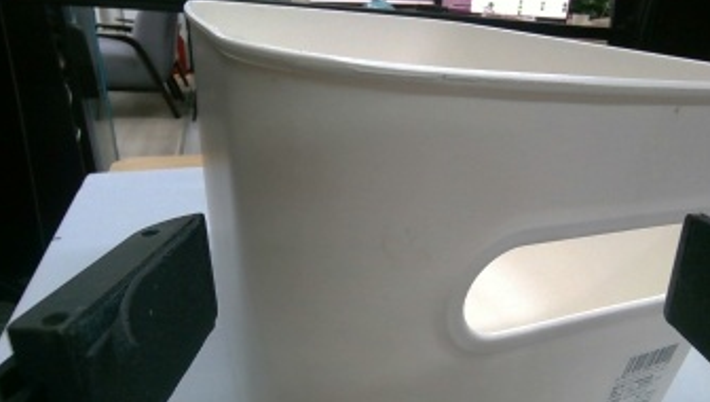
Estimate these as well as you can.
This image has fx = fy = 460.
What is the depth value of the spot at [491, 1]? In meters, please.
Approximately 1.659m
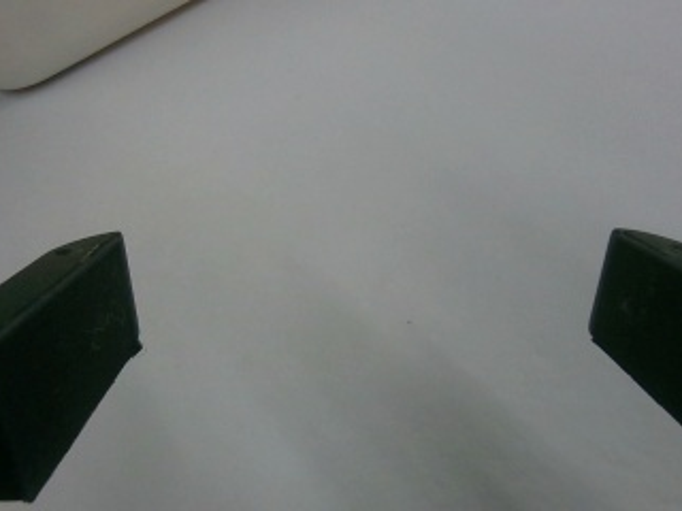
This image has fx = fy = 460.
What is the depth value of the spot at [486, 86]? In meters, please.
Approximately 0.221m
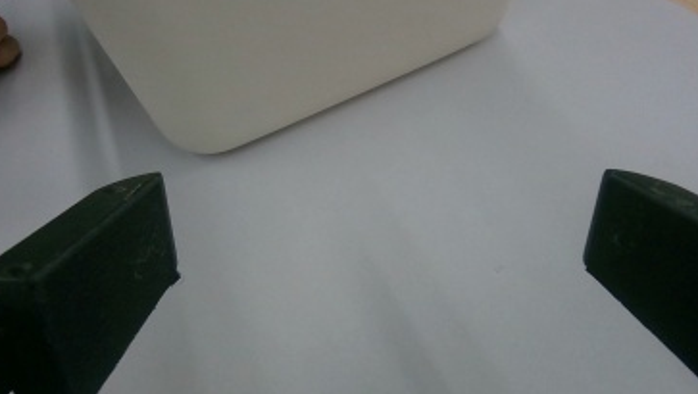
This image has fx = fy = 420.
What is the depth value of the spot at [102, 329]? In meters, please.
Approximately 0.067m
